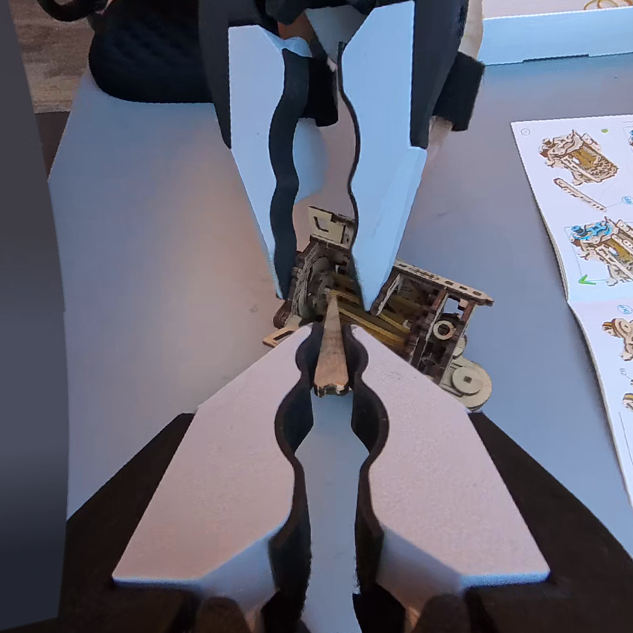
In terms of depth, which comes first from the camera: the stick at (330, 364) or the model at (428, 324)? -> The stick.
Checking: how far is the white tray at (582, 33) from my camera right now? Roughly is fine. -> 35 cm.
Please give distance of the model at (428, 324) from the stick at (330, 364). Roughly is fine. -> 6 cm.
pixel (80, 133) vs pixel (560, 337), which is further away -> Pixel (80, 133).
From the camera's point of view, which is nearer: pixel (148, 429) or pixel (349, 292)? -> Pixel (349, 292).
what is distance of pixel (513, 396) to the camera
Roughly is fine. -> 23 cm.
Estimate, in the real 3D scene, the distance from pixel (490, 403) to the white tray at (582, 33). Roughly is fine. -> 31 cm.
